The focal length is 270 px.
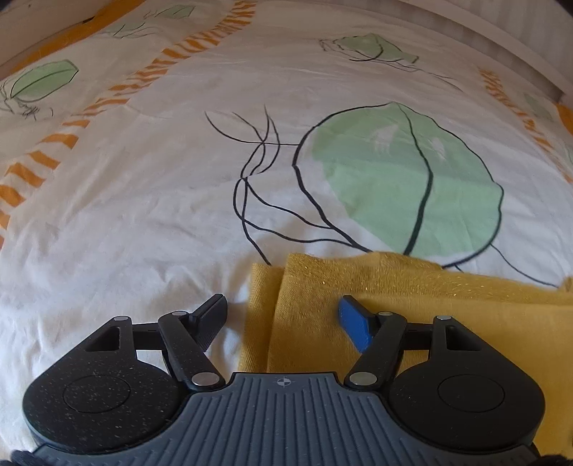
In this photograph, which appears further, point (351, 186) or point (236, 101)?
point (236, 101)

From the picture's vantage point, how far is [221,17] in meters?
0.591

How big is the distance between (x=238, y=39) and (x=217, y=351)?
0.620 metres

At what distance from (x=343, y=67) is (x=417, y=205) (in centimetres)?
33.5

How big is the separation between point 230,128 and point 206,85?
0.413 ft

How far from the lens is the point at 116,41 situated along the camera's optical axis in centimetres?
35.2

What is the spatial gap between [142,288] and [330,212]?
0.141 metres

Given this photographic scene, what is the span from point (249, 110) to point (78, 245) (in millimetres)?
225

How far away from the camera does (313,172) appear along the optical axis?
221 mm

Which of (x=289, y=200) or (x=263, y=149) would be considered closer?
(x=289, y=200)

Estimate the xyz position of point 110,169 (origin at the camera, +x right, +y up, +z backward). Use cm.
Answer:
(-16.1, 6.4, -20.5)

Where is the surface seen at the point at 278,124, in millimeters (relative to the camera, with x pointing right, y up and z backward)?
(-5, 120, -264)

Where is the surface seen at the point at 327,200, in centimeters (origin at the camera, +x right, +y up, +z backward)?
(3.4, 3.0, -20.4)

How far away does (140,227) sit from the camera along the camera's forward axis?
0.172m

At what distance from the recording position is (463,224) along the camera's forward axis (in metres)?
0.195

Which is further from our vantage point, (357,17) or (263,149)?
(357,17)

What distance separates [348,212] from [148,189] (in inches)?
6.33

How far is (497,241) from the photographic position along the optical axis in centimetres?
18.3

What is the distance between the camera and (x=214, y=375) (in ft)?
0.203

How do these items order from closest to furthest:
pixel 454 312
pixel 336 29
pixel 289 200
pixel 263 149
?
pixel 454 312, pixel 289 200, pixel 263 149, pixel 336 29

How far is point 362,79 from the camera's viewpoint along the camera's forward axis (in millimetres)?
367

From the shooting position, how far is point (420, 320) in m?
0.139

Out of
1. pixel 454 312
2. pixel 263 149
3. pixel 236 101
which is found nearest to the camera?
pixel 454 312
